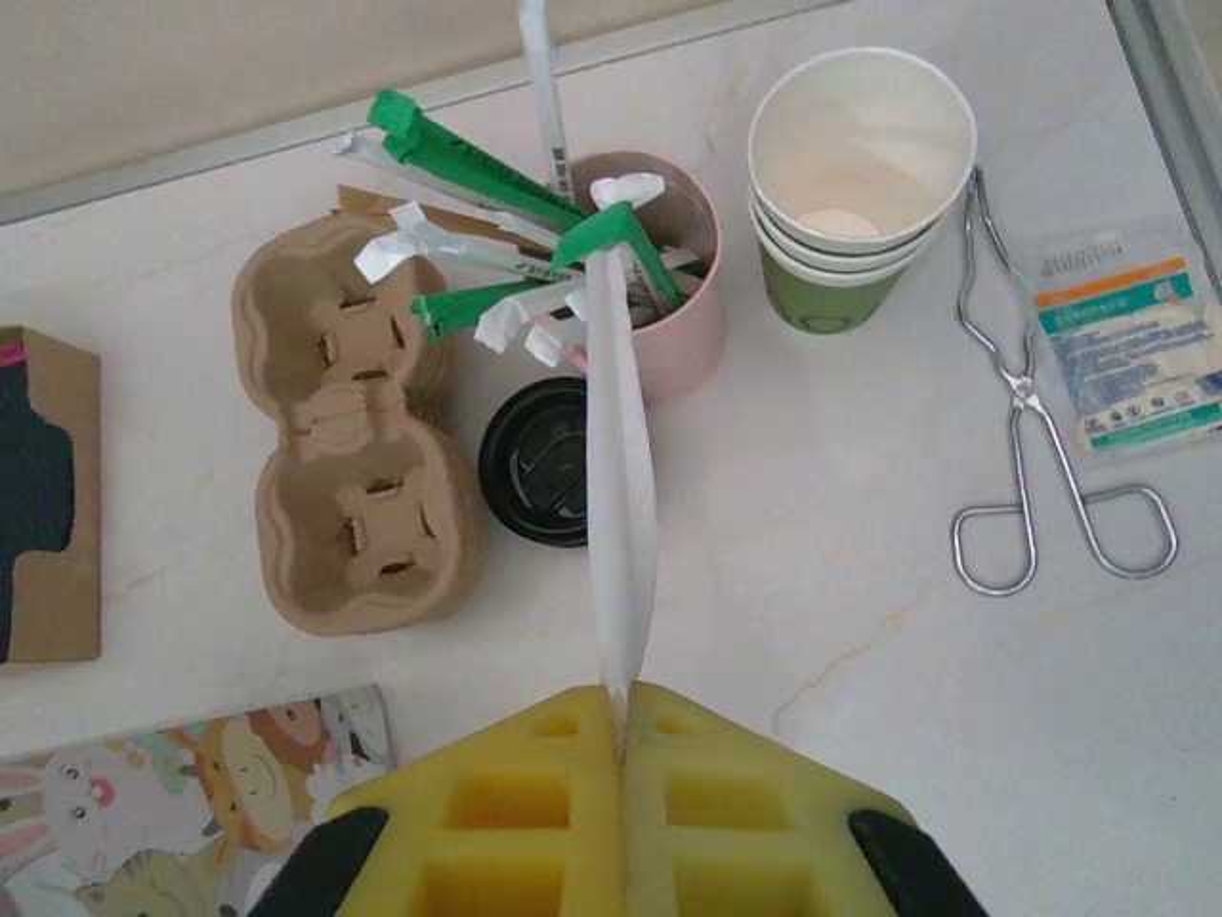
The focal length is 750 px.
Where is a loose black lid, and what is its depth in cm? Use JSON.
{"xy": [554, 459], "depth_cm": 41.3}
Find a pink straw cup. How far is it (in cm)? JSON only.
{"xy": [682, 352], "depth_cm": 37.1}
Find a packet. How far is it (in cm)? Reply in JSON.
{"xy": [1127, 344], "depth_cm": 39.1}
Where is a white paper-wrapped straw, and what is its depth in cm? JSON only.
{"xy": [621, 478], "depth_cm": 10.7}
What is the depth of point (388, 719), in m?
0.426
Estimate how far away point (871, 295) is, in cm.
35.8
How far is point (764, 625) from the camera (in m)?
0.402
